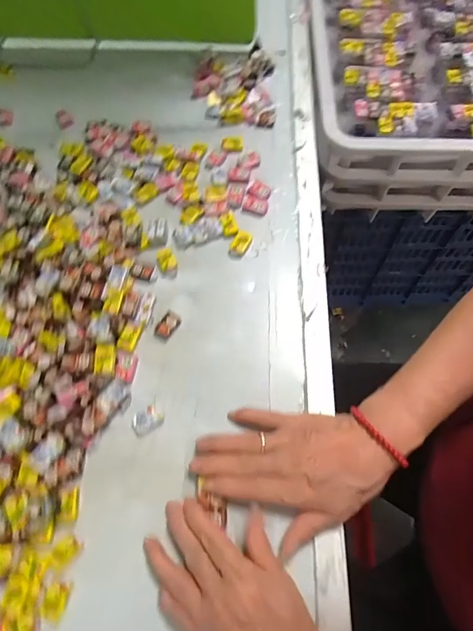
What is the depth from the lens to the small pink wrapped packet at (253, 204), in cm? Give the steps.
Edges: (242, 202), (268, 209)
Actual size across the line of sight ≈ 3.0 cm
Size in the image = √((268 − 242)² + (209 − 202)²) = 27 px
Focal length ≈ 400 px
Depth = focal length × actual size / size in the image = 400 × 3.0 / 27 = 44.4 cm
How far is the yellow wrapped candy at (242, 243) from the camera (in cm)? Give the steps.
Edges: (246, 232), (234, 256)
Actual size across the line of sight ≈ 2.9 cm
Size in the image = √((246 − 234)² + (256 − 232)²) = 27 px
Depth = focal length × actual size / size in the image = 400 × 2.9 / 27 = 43.0 cm
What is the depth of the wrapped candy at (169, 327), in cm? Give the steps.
Edges: (177, 314), (157, 337)
Actual size across the line of sight ≈ 3.1 cm
Size in the image = √((177 − 157)² + (337 − 314)²) = 30 px
Depth = focal length × actual size / size in the image = 400 × 3.1 / 30 = 41.3 cm
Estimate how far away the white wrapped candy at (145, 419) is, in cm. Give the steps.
Edges: (133, 431), (162, 413)
Actual size across the line of sight ≈ 3.1 cm
Size in the image = √((162 − 133)² + (431 − 413)²) = 34 px
Depth = focal length × actual size / size in the image = 400 × 3.1 / 34 = 36.5 cm
